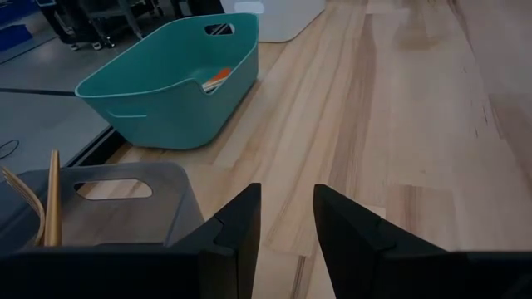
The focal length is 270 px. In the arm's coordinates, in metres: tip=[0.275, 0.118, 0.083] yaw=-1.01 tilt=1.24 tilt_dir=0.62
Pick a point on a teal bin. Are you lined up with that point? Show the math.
Teal bin: pixel (167, 107)
Where the gripper would land if lowered straight down: (311, 294)
Gap right in the image ~ -0.105 m
Gap up in the image ~ 0.138 m
Image right, in the arm's axes = (cos(yaw), sin(yaw)) = (cos(-1.01), sin(-1.01)) = (0.532, -0.847)
Image up, in the arm's axes = (-sin(yaw), cos(yaw)) = (0.847, 0.532)
Move = gap right * image right + gap up * image up = -0.105 * (0.532, -0.847) + 0.138 * (0.847, 0.532) = (0.061, 0.162) m
Goal = tip + move = (0.275, 0.118) + (0.061, 0.162) = (0.336, 0.280) m
Distance to move = sqrt(0.061**2 + 0.162**2) = 0.173 m
Lined up (within 0.02 m)? 0.173 >= 0.02, so no
